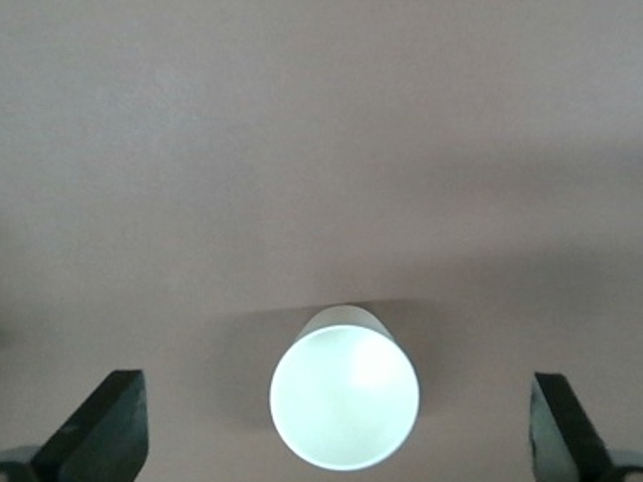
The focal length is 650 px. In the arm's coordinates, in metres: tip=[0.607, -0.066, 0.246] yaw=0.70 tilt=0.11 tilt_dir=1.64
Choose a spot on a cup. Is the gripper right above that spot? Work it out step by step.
Cup: at (344, 386)
Spot straight below the gripper: (339, 258)
Error right in the picture ≈ 0.000 m
Error up in the picture ≈ -0.054 m
Picture right, in the arm's axes = (cos(yaw), sin(yaw)) = (cos(0.70), sin(0.70)) = (0.765, 0.644)
Picture up, in the arm's axes = (-sin(yaw), cos(yaw)) = (-0.644, 0.765)
Move = error right · picture right + error up · picture up = 0.000 · (0.765, 0.644) + (-0.054) · (-0.644, 0.765) = (0.035, -0.041) m
New position = tip + move = (0.607, -0.066) + (0.035, -0.041) = (0.642, -0.107) m
Distance to move = √(0.035² + (-0.041)²) = 0.054 m
Lined up (within 0.02 m)? 0.054 ≥ 0.02, so no
